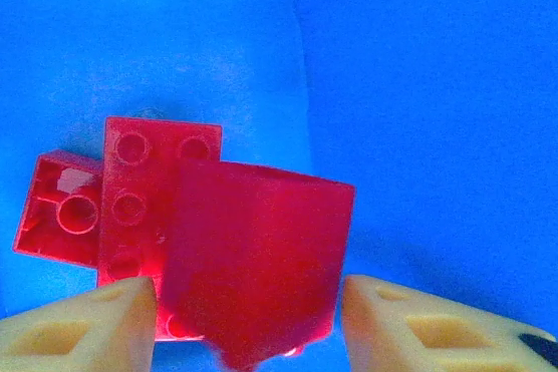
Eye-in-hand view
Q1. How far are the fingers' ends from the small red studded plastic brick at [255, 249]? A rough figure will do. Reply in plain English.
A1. The small red studded plastic brick at [255, 249] lies roughly 2 cm from the fingertips.

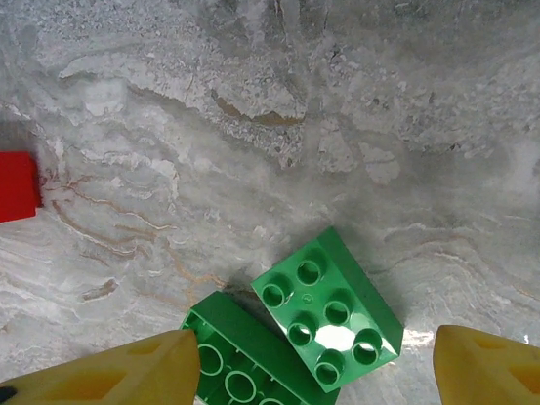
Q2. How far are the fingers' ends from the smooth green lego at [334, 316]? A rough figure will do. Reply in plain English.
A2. The smooth green lego at [334, 316] lies roughly 3 cm from the fingertips.

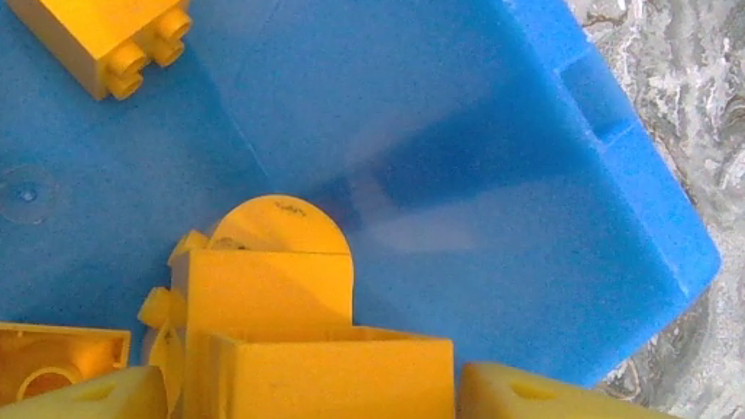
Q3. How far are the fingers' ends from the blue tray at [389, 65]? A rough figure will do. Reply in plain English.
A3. The blue tray at [389, 65] lies roughly 6 cm from the fingertips.

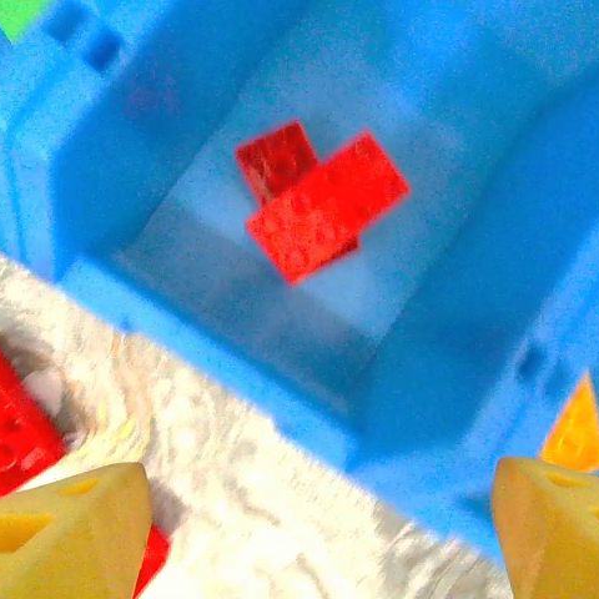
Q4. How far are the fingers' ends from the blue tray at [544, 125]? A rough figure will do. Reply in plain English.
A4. The blue tray at [544, 125] lies roughly 22 cm from the fingertips.

